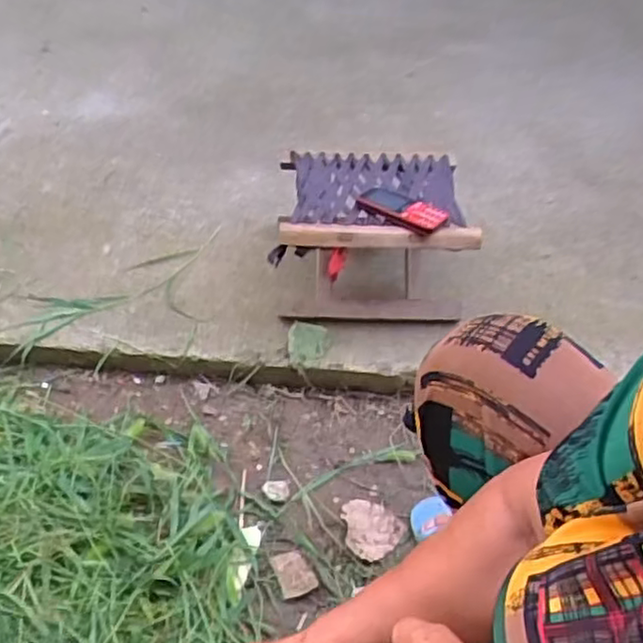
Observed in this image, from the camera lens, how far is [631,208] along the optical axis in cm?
130.1

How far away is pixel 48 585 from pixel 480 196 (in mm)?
996

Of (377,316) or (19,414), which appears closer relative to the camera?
(19,414)

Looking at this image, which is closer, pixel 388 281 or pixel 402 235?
pixel 402 235

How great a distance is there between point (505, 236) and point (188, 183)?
61.6 centimetres

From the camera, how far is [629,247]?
1.201m

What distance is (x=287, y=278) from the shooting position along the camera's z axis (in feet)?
3.549

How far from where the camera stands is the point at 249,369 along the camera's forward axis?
0.980 m

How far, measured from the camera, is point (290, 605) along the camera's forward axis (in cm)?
76.7

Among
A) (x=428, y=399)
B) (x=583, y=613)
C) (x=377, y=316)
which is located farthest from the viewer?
(x=377, y=316)

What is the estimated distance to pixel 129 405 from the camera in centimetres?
96.6

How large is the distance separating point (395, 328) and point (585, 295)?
1.114 feet

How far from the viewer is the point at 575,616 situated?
0.895ft

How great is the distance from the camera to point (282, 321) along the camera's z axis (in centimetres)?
101.2

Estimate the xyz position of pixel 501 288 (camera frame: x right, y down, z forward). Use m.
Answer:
(0.297, -0.055, 1.099)

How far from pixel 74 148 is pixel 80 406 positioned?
706 millimetres

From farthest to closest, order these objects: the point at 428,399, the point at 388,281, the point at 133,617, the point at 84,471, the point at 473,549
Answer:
the point at 388,281 → the point at 84,471 → the point at 133,617 → the point at 428,399 → the point at 473,549

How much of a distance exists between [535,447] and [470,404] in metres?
0.052

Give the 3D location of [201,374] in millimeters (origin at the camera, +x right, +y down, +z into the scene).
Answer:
(-178, 79, 988)

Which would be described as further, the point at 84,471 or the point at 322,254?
the point at 322,254

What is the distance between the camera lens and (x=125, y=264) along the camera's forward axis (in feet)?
3.688

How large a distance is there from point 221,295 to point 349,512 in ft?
1.333

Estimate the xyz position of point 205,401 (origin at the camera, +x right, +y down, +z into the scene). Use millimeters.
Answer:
(-169, 117, 971)
